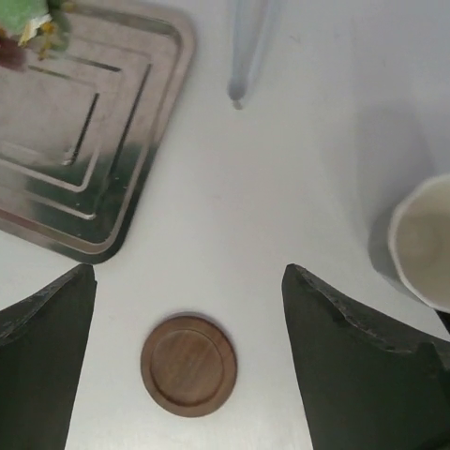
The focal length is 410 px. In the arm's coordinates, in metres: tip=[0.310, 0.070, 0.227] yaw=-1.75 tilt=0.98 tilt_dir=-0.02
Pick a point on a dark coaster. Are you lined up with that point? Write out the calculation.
Dark coaster: pixel (188, 365)
Going straight down, the gripper lands at: (246, 259)
Offset right in the picture ≈ -0.052 m
Offset up in the picture ≈ -0.095 m
Picture right, in the arm's axes = (cos(yaw), sin(yaw)) = (cos(-1.75), sin(-1.75)) = (-0.178, -0.984)
Picture up, in the arm's axes = (-sin(yaw), cos(yaw)) = (0.984, -0.178)
Move = offset right × picture right + offset up × picture up = -0.052 × (-0.178, -0.984) + (-0.095) × (0.984, -0.178) = (-0.084, 0.068) m
New position = tip + move = (0.310, 0.070) + (-0.084, 0.068) = (0.226, 0.138) m
Distance to move = √((-0.084)² + 0.068²) = 0.108 m
Lined up (within 0.02 m)? 0.108 ≥ 0.02, so no
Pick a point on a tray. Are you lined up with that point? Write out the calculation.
Tray: pixel (37, 141)
Going straight down, the gripper lands at: (246, 259)
Offset right in the picture ≈ -0.217 m
Offset up in the picture ≈ 0.123 m
Picture right, in the arm's axes = (cos(yaw), sin(yaw)) = (cos(-1.75), sin(-1.75)) = (-0.178, -0.984)
Picture up, in the arm's axes = (-sin(yaw), cos(yaw)) = (0.984, -0.178)
Move = offset right × picture right + offset up × picture up = -0.217 × (-0.178, -0.984) + 0.123 × (0.984, -0.178) = (0.160, 0.192) m
New position = tip + move = (0.310, 0.070) + (0.160, 0.192) = (0.470, 0.262) m
Distance to move = √(0.160² + 0.192²) = 0.250 m
Lined up (within 0.02 m)? 0.250 ≥ 0.02, so no
